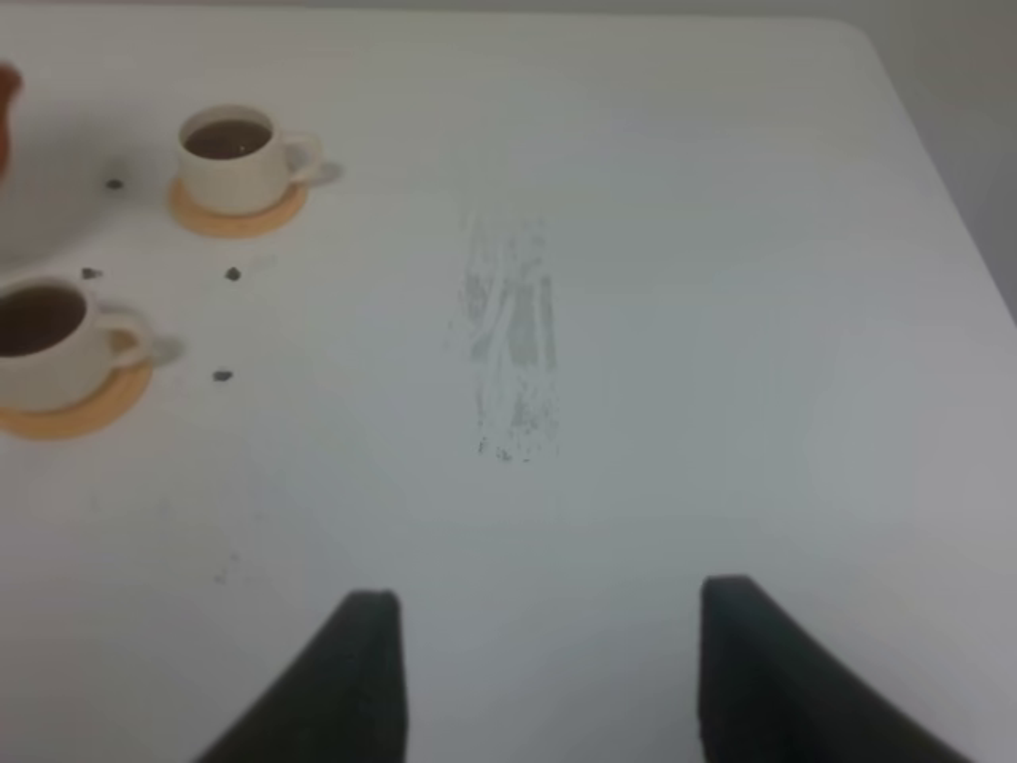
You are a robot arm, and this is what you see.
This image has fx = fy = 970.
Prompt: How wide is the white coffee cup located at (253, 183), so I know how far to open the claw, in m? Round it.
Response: I'd say 0.08 m.

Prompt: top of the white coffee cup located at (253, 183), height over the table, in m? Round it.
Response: It reaches 0.04 m.

